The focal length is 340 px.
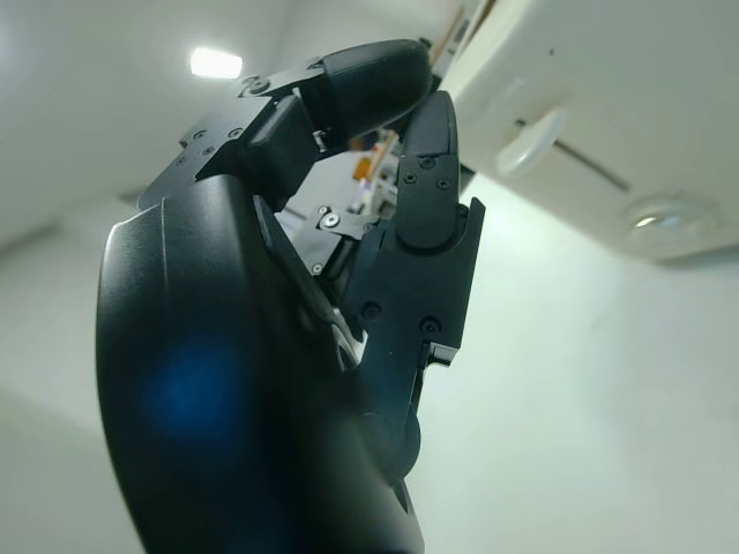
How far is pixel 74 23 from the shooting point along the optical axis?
194.7 cm

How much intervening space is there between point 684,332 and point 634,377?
0.115 feet

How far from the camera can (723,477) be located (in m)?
0.137

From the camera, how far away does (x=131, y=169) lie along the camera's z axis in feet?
9.374

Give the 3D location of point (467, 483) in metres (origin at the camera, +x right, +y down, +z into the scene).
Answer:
(0.090, 0.181, 0.288)

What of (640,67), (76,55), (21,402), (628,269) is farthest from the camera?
(76,55)

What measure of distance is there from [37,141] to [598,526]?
3062 mm

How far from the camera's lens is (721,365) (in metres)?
0.156

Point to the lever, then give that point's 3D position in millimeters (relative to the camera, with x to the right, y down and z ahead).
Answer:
(529, 140), at (70, -53, 143)

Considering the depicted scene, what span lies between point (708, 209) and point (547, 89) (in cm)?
9.3

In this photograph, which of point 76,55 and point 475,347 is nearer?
point 475,347

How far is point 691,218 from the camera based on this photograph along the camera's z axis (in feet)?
0.495

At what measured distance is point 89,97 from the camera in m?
2.256

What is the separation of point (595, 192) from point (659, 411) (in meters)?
0.117

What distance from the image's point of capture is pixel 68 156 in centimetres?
236.1

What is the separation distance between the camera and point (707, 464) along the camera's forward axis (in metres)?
0.144

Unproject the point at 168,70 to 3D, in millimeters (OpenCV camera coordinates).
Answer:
(-1448, -1484, 2567)

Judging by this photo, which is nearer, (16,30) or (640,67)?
(640,67)

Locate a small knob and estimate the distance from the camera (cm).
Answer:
[654, 216], 15.9 cm
